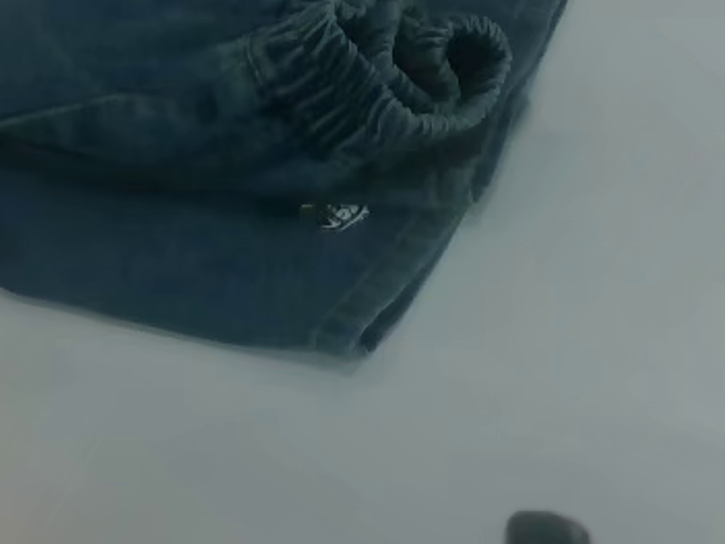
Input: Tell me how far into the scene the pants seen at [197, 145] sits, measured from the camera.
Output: Its depth is about 54 centimeters.
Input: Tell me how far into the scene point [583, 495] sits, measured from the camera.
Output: Its depth is about 49 centimeters.
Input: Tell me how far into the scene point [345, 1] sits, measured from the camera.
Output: Its depth is about 55 centimeters.
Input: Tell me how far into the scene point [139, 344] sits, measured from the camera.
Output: Its depth is about 53 centimeters.
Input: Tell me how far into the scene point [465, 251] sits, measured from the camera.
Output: Its depth is about 56 centimeters.
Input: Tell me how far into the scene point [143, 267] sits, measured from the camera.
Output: Its depth is about 54 centimeters.
